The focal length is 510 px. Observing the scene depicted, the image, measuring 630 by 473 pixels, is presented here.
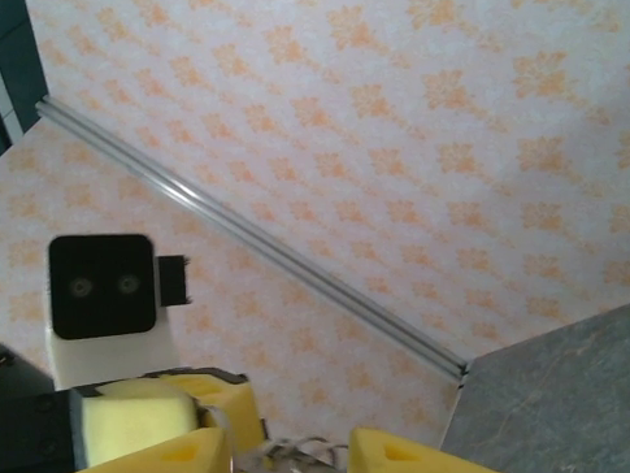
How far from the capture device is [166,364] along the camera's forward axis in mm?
206

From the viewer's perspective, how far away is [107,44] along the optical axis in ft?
2.491

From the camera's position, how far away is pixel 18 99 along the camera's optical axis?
107.86 inches

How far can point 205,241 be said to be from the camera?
37.58 inches

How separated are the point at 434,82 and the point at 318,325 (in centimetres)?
53.5

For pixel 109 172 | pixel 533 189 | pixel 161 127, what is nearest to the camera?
pixel 533 189

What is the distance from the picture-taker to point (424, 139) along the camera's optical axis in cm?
61.9

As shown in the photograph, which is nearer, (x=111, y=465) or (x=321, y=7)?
(x=111, y=465)

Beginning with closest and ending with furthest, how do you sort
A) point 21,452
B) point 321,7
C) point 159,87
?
point 21,452 → point 321,7 → point 159,87

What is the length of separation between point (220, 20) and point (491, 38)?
32.1 centimetres

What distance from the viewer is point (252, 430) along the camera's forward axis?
14.0 centimetres

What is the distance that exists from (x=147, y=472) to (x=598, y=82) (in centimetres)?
52.1

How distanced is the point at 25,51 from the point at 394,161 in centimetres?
278.2

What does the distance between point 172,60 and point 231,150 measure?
0.536 ft

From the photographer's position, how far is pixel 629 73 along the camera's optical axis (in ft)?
1.497

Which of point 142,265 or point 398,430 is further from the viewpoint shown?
point 398,430

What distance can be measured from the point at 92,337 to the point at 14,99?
3.068 meters

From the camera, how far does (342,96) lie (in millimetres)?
628

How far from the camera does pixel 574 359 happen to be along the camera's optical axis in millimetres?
672

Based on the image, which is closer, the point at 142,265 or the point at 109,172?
the point at 142,265

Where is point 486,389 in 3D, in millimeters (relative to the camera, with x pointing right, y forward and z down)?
(277, 824, 248)

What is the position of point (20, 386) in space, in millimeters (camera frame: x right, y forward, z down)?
(-145, 237, 74)

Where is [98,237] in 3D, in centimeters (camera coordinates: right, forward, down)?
(-8.7, 19.9, 0.0)
